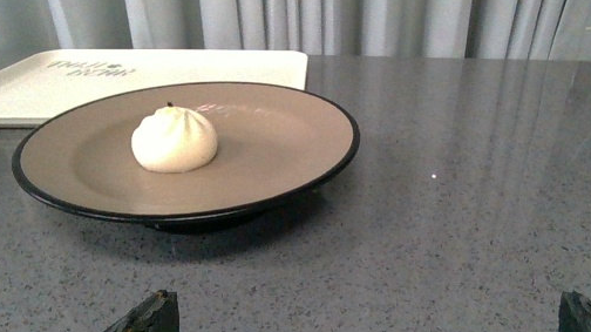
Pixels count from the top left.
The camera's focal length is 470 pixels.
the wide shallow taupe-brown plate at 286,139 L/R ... left
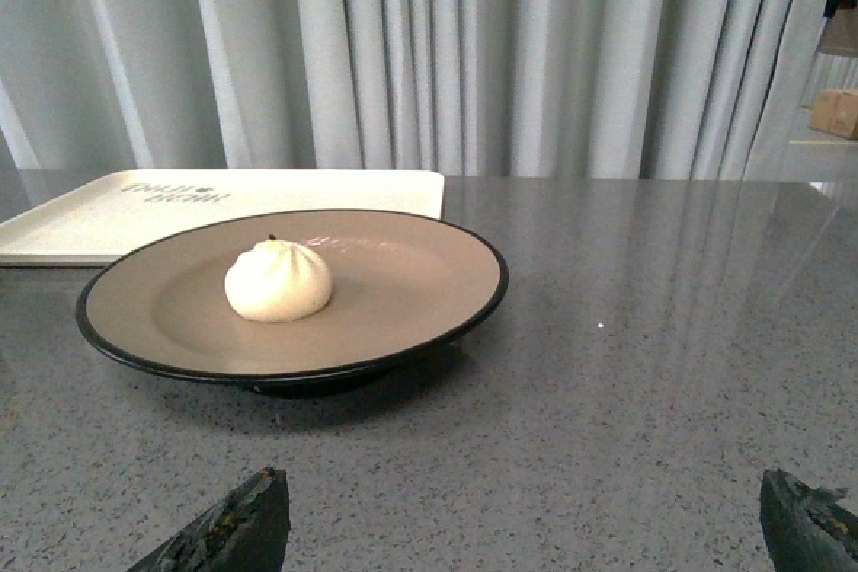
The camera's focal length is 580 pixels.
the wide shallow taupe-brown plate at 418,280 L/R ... left
